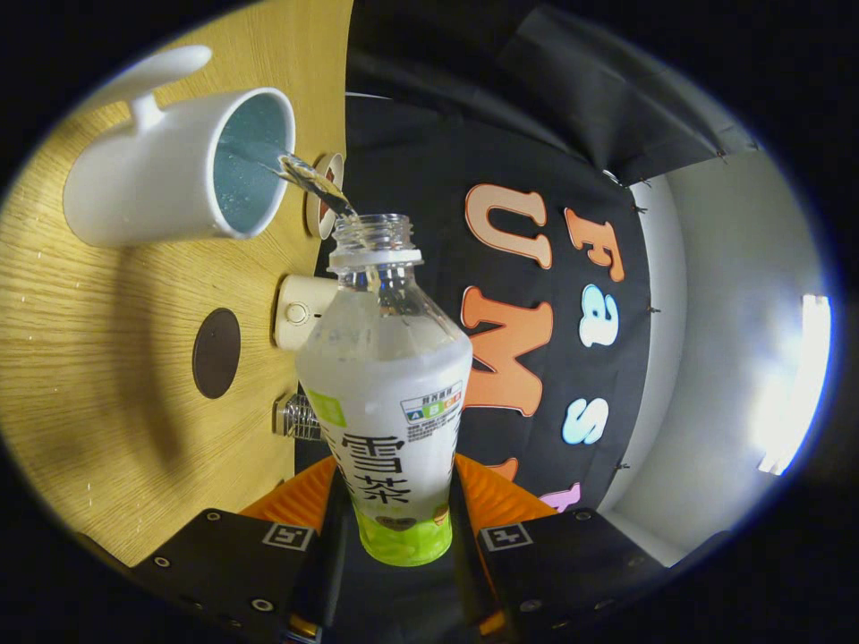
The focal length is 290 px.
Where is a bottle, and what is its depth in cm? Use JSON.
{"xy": [387, 351], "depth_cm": 7.9}
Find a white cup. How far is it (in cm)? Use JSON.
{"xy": [184, 186], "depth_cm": 5.3}
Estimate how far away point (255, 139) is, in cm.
8.6
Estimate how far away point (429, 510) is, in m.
0.106
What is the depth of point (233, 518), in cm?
6.6
